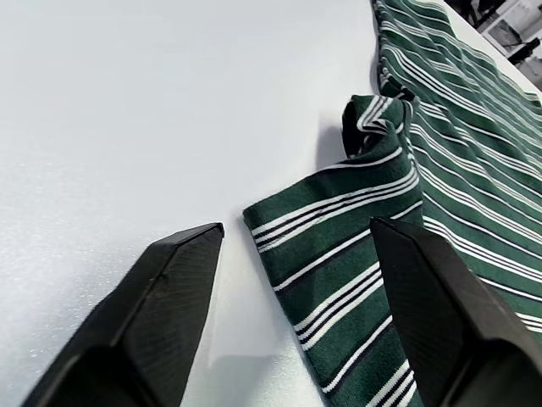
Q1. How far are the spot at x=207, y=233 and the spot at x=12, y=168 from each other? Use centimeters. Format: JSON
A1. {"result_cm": 8.0}

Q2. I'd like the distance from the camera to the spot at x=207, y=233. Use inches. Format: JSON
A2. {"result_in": 3.3}

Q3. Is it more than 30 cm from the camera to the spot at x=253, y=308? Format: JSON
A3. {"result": false}

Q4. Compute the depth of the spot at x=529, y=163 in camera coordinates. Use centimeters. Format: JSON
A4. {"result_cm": 28.7}

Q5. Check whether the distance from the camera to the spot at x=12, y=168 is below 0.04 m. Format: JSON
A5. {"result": false}

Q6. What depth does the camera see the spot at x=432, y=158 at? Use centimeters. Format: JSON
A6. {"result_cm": 20.4}

